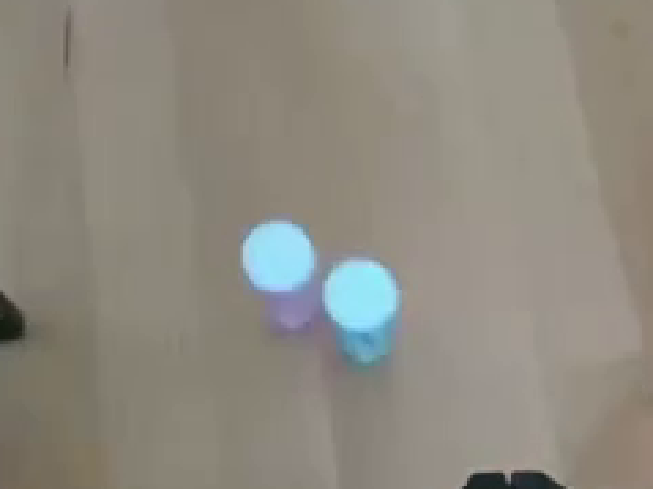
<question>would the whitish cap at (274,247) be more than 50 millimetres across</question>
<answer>no</answer>
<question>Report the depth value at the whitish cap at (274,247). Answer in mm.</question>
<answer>330 millimetres</answer>
